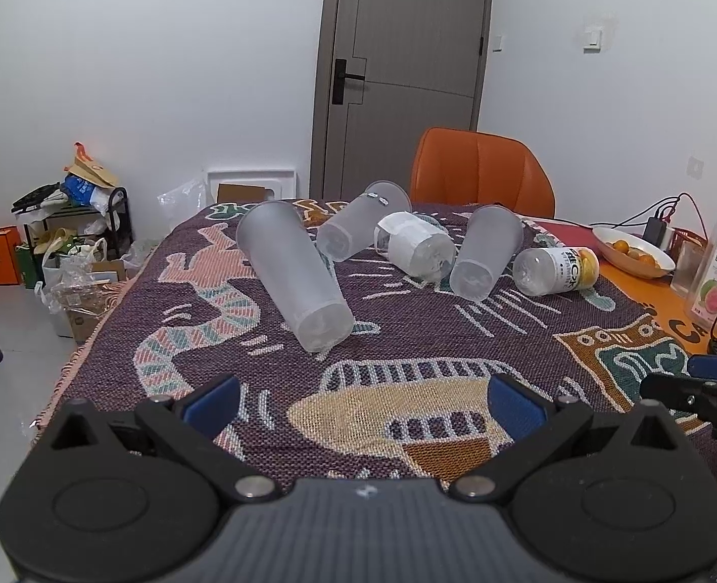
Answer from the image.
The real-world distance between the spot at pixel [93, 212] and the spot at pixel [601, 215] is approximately 2.2m.
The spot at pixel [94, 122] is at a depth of 1.4m.
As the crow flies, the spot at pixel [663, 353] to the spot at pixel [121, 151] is 2.1m.
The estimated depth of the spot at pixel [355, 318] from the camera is 0.4m.
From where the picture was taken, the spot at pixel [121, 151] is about 1.5m away.
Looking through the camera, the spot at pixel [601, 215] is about 1.1m away.
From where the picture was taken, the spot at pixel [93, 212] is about 1.5m away.
